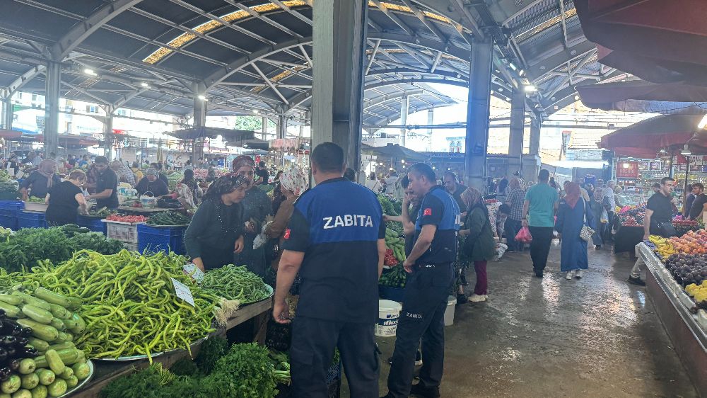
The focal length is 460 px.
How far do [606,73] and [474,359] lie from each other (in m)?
20.3

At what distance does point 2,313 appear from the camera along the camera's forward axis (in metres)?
2.03

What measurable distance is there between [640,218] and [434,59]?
1059 cm

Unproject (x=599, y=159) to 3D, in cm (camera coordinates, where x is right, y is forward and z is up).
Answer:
(1826, 3400, 292)

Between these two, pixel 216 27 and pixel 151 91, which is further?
pixel 151 91

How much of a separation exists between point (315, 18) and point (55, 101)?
16001mm

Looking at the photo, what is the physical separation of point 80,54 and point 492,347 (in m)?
17.5

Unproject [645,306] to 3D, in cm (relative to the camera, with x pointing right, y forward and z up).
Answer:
(444, 694, -162)

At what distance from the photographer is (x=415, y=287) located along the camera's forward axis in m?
3.71

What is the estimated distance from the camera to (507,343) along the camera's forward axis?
521cm

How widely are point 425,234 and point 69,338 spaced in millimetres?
2533

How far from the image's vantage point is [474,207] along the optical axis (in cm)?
637

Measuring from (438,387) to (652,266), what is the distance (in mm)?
4711

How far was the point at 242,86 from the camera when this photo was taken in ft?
82.1

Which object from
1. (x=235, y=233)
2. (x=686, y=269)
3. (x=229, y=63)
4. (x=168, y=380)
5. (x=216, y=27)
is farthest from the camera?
(x=229, y=63)

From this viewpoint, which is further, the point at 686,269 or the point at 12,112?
the point at 12,112

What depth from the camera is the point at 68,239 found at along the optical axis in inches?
166

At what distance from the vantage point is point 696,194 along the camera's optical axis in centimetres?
1018

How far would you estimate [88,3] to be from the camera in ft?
45.9

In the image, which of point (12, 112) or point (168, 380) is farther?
point (12, 112)

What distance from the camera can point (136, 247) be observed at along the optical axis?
6609 millimetres

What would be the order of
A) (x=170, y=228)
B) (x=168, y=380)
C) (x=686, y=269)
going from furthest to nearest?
(x=170, y=228) > (x=686, y=269) > (x=168, y=380)

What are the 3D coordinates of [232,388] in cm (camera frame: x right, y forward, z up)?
(-65, 248, -102)
